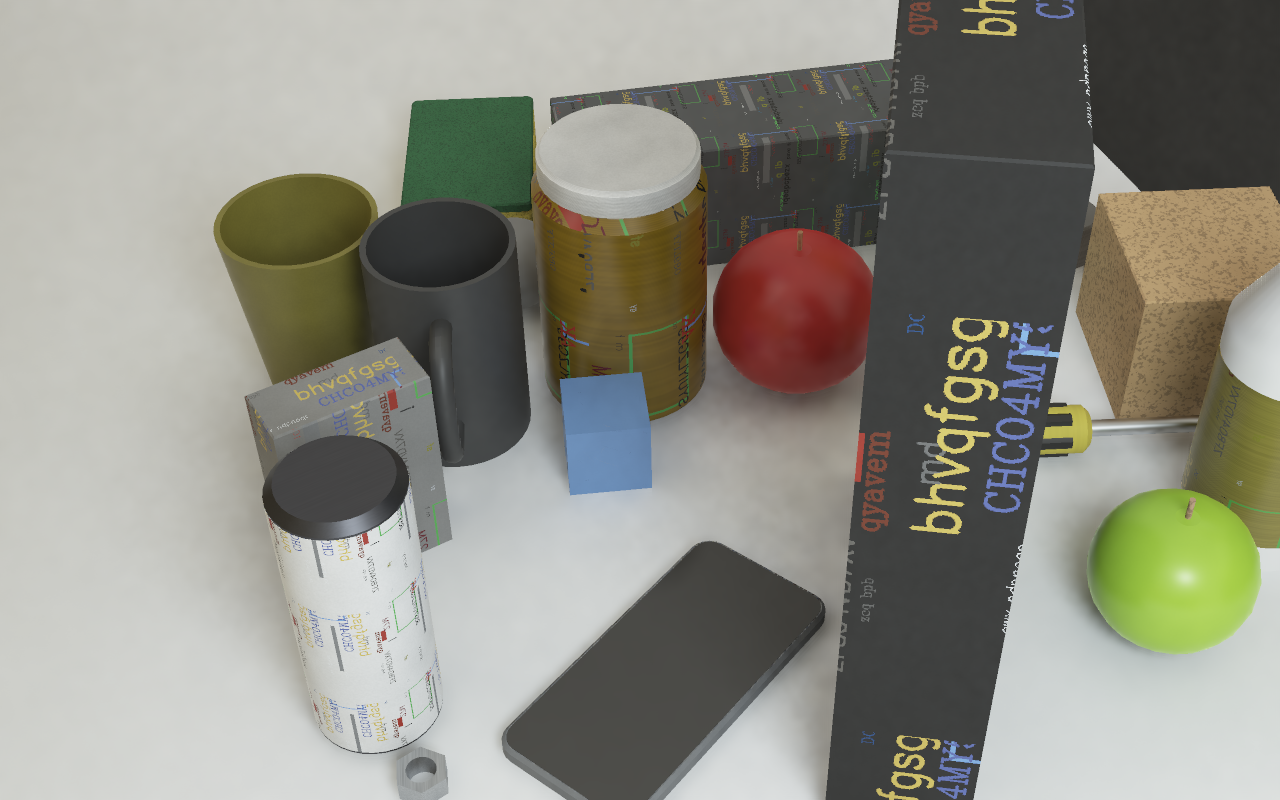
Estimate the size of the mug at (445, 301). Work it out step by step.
Real size ~ 12.7 cm
Opposite edges: (429, 199), (473, 464)
Size in pixels = sqrt((473 - 429)**2 + (464 - 199)**2) = 269 px
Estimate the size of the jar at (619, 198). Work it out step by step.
Real size ~ 12.5 cm
Opposite edges: (619, 104), (619, 373)
Size in pixels = 373 - 104 = 269 px
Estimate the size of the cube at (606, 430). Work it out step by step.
Real size ~ 5.4 cm
Opposite edges: (602, 375), (612, 490)
Size in pixels = sqrt((612 - 602)**2 + (490 - 375)**2) = 115 px
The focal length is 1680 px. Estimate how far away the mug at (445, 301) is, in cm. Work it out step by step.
Distance = focal length * real size / size in pixels = 1680 * 12.7 / 269 = 79.3 cm
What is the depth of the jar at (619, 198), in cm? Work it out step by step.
Distance = focal length * real size / size in pixels = 1680 * 12.5 / 269 = 78.1 cm
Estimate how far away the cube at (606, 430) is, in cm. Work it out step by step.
Distance = focal length * real size / size in pixels = 1680 * 5.4 / 115 = 78.9 cm
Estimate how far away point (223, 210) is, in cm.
79.7
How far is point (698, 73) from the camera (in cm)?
106.3
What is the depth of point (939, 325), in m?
0.48
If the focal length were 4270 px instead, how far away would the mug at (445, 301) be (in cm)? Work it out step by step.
Distance = focal length * real size / size in pixels = 4270 * 12.7 / 269 = 201.6 cm
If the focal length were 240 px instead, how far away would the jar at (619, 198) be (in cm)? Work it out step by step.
Distance = focal length * real size / size in pixels = 240 * 12.5 / 269 = 11.2 cm
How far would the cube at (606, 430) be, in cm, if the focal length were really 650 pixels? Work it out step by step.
Distance = focal length * real size / size in pixels = 650 * 5.4 / 115 = 30.5 cm
